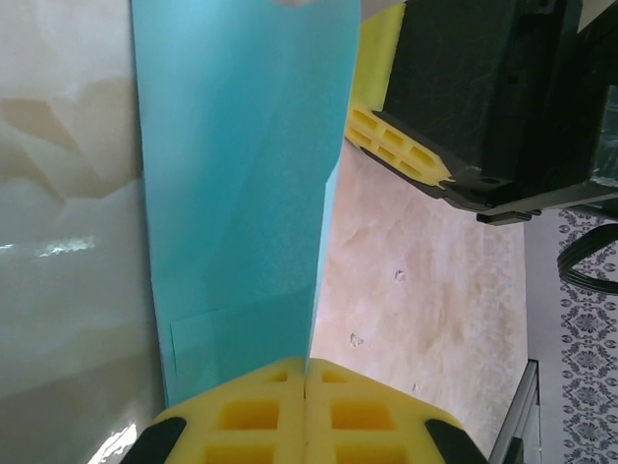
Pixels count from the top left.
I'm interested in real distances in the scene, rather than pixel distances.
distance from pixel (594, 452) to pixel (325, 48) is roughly 80.9 cm
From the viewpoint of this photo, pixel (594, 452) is 62.8 cm away.
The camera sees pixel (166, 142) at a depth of 9.7 cm.
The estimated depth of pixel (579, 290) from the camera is 61.2 cm.
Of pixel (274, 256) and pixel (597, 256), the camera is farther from pixel (597, 256).
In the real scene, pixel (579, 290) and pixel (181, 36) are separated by 70.5 cm, point to point.
